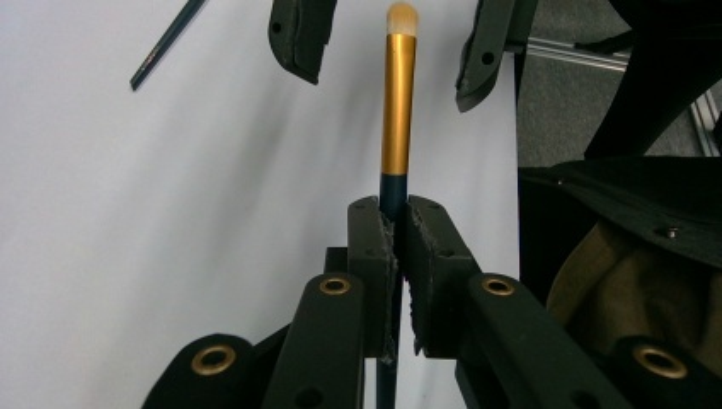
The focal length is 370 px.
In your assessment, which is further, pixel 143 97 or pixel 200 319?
pixel 143 97

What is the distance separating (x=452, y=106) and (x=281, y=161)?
0.398 feet

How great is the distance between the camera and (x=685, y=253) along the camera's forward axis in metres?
0.250

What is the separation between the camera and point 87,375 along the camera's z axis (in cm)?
16.8

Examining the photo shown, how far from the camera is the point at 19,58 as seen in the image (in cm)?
25.6

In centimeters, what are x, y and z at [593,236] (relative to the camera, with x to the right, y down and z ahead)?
(19.4, 2.6, 30.7)

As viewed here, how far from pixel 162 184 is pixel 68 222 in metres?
0.051

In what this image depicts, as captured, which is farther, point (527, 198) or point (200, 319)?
point (527, 198)

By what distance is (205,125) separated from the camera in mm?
236

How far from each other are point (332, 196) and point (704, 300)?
0.841 feet

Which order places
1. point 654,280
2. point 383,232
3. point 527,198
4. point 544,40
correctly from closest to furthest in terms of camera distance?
point 383,232, point 654,280, point 527,198, point 544,40

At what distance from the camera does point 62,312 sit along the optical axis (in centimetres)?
18.0

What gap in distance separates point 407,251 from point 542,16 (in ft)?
5.152

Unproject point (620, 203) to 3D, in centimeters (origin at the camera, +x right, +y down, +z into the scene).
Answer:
(22.4, -0.1, 31.7)

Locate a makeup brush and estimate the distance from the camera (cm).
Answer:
[397, 109], 8.9 cm

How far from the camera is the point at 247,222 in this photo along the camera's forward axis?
207mm

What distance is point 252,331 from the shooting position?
0.181 metres

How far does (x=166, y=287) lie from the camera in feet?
0.618
